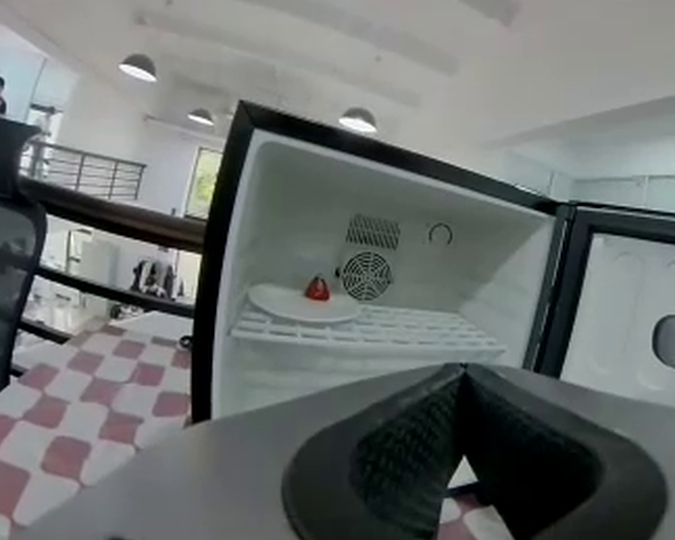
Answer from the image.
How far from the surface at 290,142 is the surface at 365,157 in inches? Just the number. 2.8
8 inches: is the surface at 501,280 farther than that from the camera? Yes
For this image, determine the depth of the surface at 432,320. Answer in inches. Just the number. 19.5
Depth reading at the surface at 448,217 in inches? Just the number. 20.9
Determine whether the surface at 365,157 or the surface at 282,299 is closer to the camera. surface at 365,157
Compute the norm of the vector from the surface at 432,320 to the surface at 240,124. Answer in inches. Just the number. 15.2
